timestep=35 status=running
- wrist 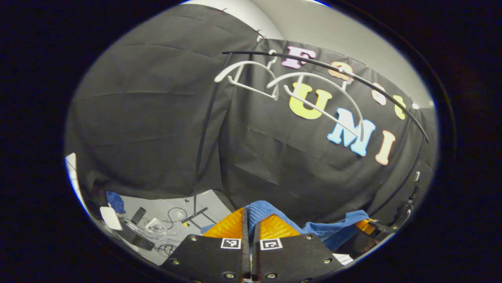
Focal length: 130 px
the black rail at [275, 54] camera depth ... 0.320 m
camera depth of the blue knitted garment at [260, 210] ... 0.115 m
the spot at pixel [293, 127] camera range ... 0.921 m
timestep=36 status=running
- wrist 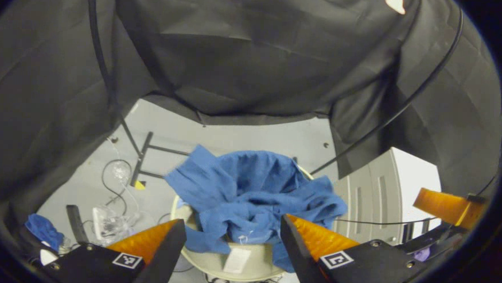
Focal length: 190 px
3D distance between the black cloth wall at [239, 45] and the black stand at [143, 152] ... 0.726 m
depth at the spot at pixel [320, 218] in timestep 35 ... 0.692 m
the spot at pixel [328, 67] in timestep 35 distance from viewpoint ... 0.261 m
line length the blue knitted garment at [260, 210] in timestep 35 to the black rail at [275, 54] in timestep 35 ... 0.480 m
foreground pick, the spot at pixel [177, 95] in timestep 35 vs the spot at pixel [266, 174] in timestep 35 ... the spot at pixel [177, 95] in timestep 35
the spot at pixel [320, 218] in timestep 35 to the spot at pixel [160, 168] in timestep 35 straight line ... 1.333 m
